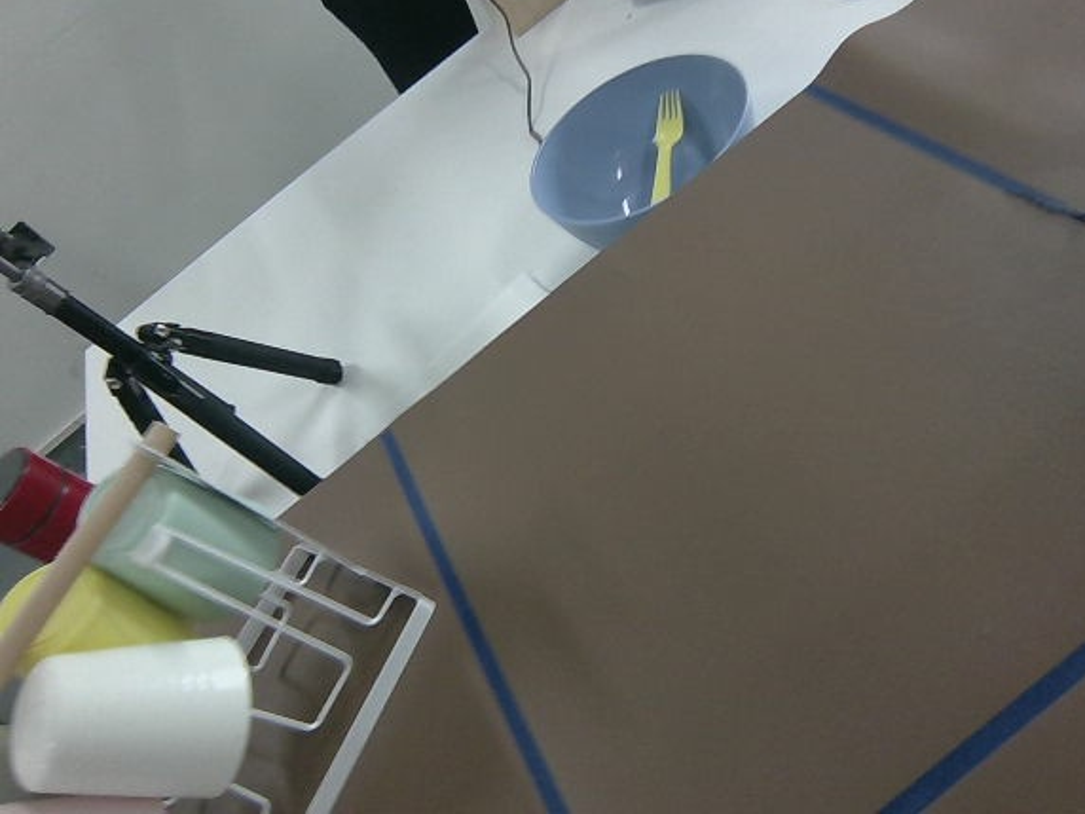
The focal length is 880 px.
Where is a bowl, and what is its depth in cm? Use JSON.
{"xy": [592, 169], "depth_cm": 76.9}
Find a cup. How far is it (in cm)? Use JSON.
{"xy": [133, 720], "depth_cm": 39.4}
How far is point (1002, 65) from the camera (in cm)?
55.6
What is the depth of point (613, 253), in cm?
62.6
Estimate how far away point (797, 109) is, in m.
0.623
